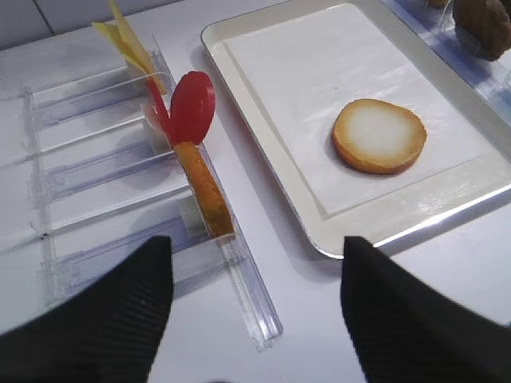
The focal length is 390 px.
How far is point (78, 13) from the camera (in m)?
0.557
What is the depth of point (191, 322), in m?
0.339
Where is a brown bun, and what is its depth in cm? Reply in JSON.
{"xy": [378, 136], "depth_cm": 42.6}
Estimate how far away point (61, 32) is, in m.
0.568
